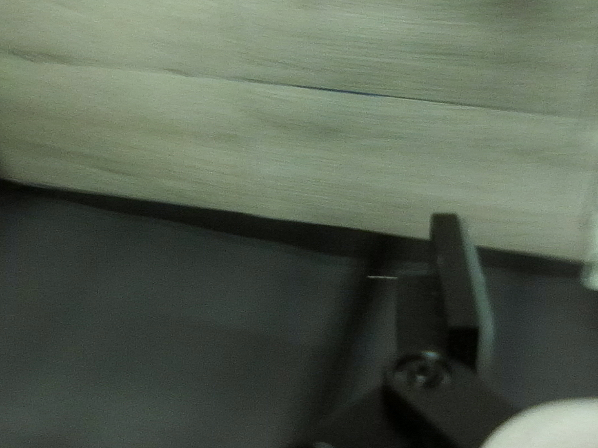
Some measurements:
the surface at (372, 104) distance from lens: 61.3 centimeters
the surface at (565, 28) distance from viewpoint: 51.5 centimeters
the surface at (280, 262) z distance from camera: 79.4 centimeters
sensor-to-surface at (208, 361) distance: 68.8 centimeters
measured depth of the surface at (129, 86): 68.5 centimeters
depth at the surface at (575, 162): 58.5 centimeters
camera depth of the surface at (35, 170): 80.1 centimeters
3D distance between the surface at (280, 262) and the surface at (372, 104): 24.9 centimeters
